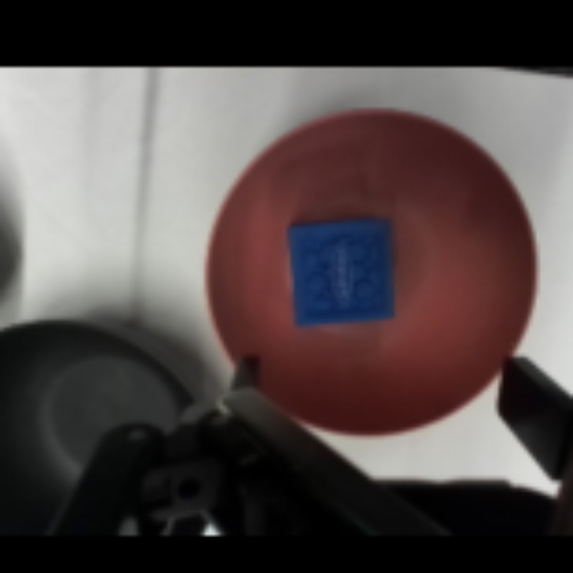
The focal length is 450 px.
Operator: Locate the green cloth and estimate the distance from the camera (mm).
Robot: not found
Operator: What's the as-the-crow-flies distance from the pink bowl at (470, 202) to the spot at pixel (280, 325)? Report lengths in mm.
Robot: 134 millimetres
